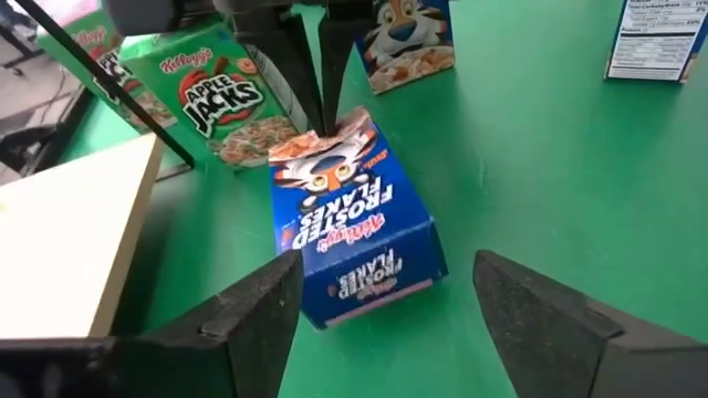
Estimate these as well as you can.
How far ahead along the tool axis is the green box at 217,83 from the TCP? [mm]

140 mm.

What direction, left or right, puts the gripper in line with the green box at 217,83?

Left.

